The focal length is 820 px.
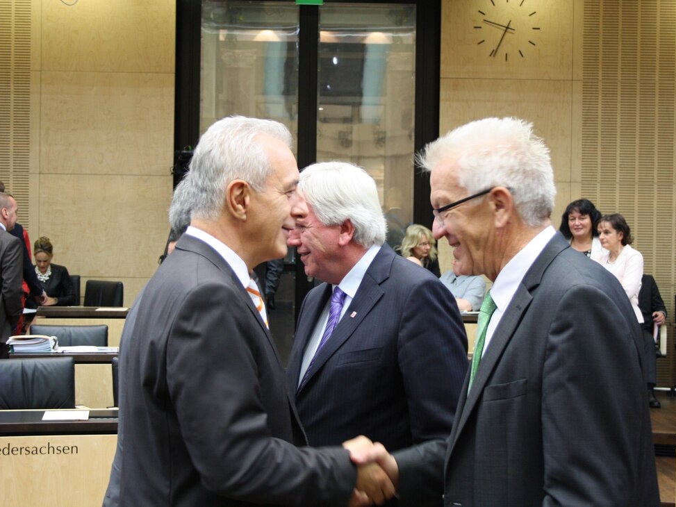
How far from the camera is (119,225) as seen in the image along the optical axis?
361 inches

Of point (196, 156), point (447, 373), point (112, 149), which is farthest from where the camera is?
point (112, 149)

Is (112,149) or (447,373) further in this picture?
(112,149)

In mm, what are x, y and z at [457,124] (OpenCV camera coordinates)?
(1326, -1430, 9143)

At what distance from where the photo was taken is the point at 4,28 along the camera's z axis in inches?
360

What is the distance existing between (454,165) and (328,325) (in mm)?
822

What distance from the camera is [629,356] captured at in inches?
57.5

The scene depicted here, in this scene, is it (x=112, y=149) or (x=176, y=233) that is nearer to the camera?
(x=176, y=233)

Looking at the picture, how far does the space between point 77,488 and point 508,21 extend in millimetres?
7257

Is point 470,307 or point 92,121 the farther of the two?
point 92,121

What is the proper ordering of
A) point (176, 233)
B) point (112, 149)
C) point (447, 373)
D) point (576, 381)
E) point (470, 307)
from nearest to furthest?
point (576, 381) < point (447, 373) < point (176, 233) < point (470, 307) < point (112, 149)

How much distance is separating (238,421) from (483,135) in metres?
0.80

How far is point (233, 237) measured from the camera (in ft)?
5.67

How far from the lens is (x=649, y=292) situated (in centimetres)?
826

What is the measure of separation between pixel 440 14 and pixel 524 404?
27.5ft

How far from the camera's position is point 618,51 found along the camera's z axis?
9.28m

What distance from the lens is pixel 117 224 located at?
361 inches

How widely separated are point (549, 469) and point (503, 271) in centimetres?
44

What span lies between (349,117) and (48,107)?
132 inches

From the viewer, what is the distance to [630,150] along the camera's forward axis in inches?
367

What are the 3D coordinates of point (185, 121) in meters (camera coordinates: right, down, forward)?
(-1.73, -1.50, 9.33)

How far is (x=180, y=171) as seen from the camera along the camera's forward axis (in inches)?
346

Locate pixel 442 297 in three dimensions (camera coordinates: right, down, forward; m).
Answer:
(0.28, 0.12, 2.24)
